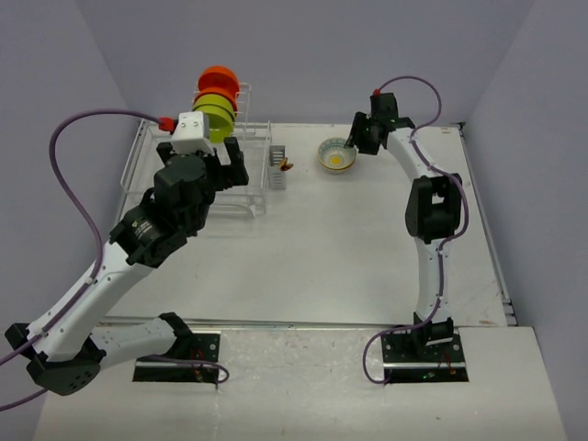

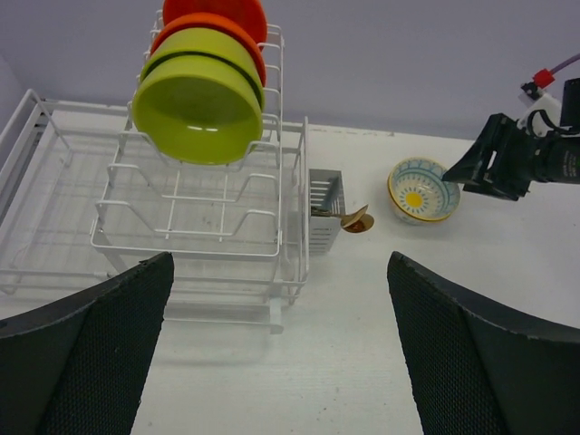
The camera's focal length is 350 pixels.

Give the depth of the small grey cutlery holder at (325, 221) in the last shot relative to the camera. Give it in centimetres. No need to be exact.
~48 centimeters

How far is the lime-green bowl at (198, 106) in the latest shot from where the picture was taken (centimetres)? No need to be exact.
~33 centimeters

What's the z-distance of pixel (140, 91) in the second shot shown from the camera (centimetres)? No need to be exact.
~28 centimeters

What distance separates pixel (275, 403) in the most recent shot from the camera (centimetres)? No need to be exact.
~46 centimeters

